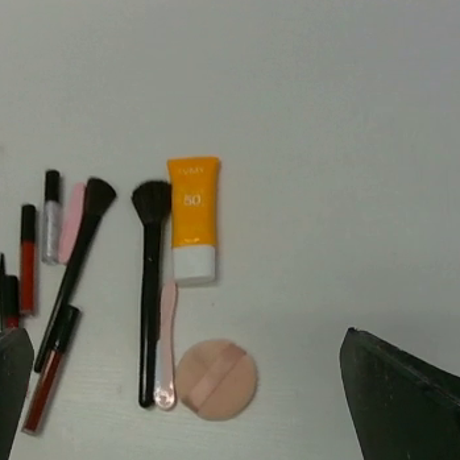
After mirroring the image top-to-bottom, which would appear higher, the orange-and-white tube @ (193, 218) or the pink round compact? The pink round compact
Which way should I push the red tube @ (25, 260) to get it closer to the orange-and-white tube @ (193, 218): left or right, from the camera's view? Right
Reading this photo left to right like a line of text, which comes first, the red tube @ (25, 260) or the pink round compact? The red tube
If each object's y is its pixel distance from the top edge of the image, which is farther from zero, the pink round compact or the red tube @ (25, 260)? The pink round compact
